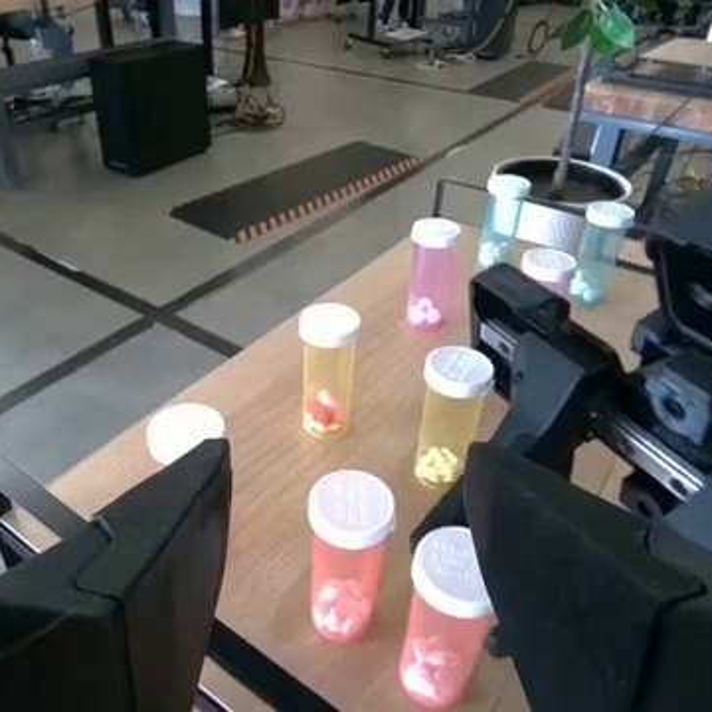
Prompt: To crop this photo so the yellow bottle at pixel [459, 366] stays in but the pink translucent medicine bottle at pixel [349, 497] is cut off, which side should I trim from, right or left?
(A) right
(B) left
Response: (B)

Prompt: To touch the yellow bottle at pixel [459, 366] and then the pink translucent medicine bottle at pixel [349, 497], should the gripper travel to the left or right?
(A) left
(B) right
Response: (A)

